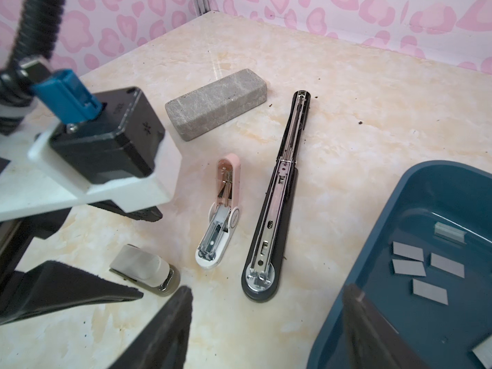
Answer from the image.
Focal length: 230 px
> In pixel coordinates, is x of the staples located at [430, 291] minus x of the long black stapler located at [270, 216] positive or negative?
positive
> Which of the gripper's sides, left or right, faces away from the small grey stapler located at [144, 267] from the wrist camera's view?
right
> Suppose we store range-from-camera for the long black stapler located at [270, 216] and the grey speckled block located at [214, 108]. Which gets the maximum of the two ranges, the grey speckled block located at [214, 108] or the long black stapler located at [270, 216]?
the grey speckled block
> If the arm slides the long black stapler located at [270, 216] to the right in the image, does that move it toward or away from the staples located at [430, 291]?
toward
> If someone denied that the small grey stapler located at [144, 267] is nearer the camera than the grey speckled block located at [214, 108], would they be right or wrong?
wrong
